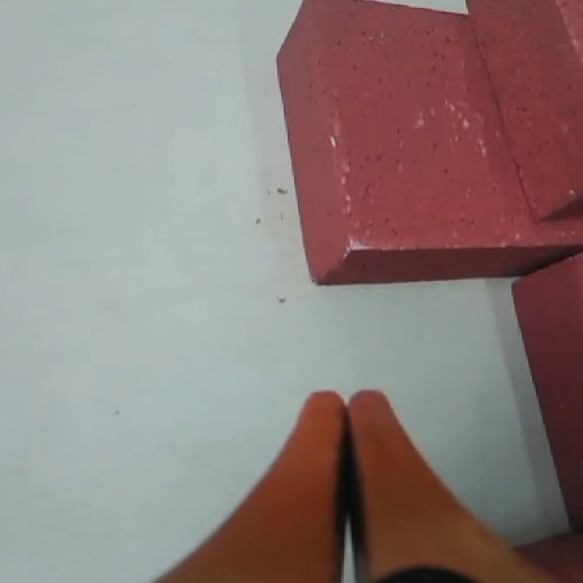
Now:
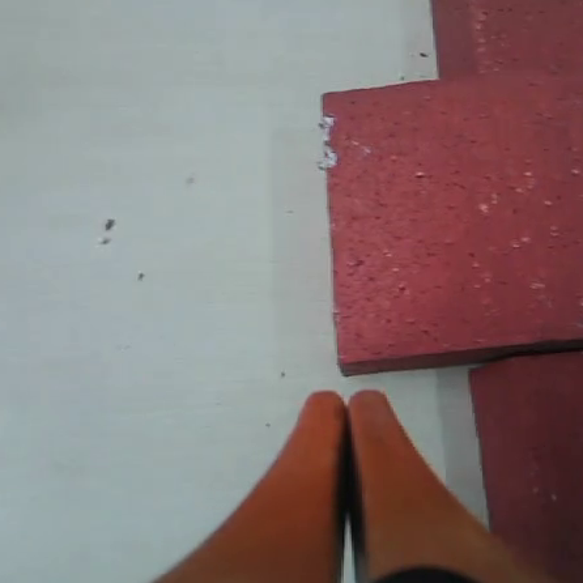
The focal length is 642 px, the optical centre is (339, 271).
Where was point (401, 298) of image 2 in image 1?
hidden
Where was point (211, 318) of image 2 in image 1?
[1, 580]
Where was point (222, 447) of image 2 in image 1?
out of view
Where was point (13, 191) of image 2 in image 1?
out of view
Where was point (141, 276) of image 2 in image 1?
out of view
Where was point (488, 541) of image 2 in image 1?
on the gripper
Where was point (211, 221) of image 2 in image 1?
[3, 437]
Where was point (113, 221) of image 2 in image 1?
out of view
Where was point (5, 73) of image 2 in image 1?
out of view
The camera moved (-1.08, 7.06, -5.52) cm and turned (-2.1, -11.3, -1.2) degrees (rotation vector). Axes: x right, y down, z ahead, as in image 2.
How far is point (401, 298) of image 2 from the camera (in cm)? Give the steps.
Match in image 1: hidden, so can't triangulate
Depth by eye ≈ 26.0 cm
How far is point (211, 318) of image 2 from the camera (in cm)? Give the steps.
Match in image 1: (1, 580)
Lens distortion: small
With the camera's turn undone = (1, 580) rotated by (2.1, 11.3, 1.2) degrees = (148, 524)
Shift in y = 524 − 318 = 206 px
Pixels from centre = 524 − 271 = 253 px
Depth = (focal length × move down − pixels from centre × move ahead) ÷ shift = (642 × 7.06 − 253 × (-5.52)) ÷ 206 = (4532.52 − (-1396.56)) ÷ 206 = 5929.08 ÷ 206 = 28.8 cm
